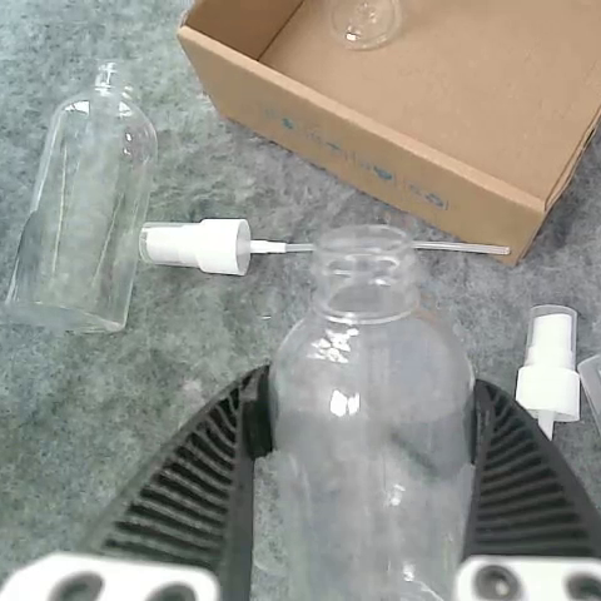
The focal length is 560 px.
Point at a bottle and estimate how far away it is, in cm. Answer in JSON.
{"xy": [373, 376], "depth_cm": 11.4}
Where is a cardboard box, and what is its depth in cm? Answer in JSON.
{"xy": [462, 122], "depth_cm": 26.3}
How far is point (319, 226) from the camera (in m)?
0.250
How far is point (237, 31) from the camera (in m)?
0.251
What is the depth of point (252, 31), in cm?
26.1
